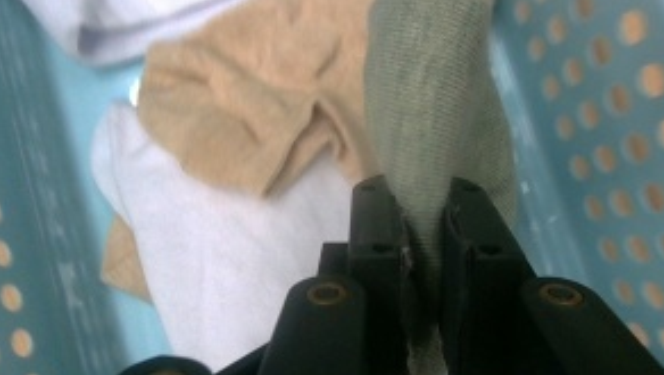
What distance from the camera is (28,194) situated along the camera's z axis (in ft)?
0.609

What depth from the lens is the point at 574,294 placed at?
6.9 cm

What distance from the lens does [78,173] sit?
7.53 inches

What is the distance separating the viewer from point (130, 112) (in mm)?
181

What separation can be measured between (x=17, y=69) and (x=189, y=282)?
0.111 metres

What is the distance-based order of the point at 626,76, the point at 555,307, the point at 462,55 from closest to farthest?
the point at 555,307, the point at 462,55, the point at 626,76

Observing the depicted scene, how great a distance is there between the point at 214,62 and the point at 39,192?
0.080 m

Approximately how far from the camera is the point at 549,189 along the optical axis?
18.4 centimetres

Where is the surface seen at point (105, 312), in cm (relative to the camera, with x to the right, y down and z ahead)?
(-8.2, 4.5, 18.4)

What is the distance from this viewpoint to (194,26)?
0.617 feet

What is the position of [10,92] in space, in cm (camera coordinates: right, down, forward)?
(-12.0, -3.6, 19.2)

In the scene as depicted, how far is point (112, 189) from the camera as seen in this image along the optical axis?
178 millimetres

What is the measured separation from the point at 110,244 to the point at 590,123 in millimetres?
168

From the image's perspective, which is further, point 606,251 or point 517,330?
point 606,251

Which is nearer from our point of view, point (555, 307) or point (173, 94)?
point (555, 307)

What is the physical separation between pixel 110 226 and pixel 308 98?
84 millimetres

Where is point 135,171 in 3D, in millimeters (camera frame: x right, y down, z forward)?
(-67, -5, 173)

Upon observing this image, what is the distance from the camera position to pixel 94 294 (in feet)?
0.606

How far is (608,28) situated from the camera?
0.133 metres

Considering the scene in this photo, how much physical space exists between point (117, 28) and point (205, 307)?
0.353ft

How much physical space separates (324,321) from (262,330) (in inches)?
3.85

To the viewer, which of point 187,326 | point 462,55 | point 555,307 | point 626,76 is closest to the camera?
point 555,307

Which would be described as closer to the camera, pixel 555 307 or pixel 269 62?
pixel 555 307
